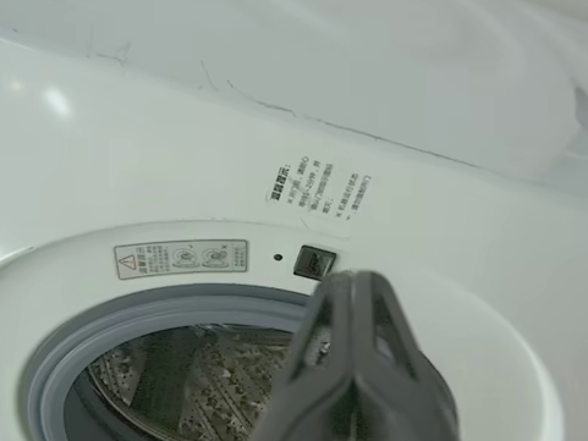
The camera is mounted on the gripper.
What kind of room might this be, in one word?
Laundry

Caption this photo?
A dark gripper reaches toward the round opening of a white washing machine.

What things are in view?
A white washing machine with a round opening, a metal drum, a warning label and printed text, plus a dark gripper.

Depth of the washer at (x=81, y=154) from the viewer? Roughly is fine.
roughly 31 centimeters

